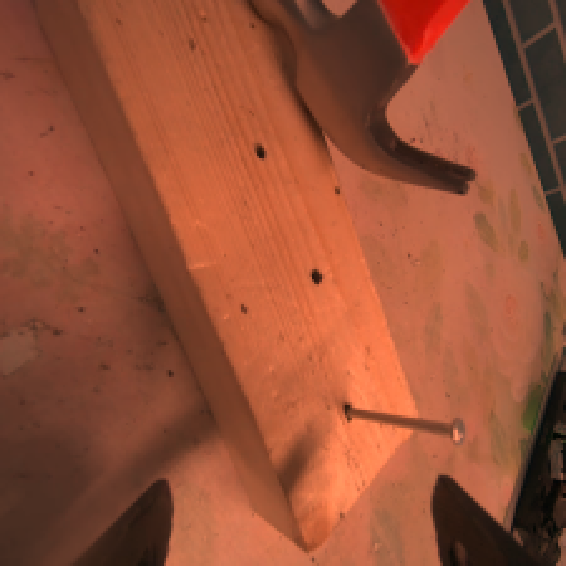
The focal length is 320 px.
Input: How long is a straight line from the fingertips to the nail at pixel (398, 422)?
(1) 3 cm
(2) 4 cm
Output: 2
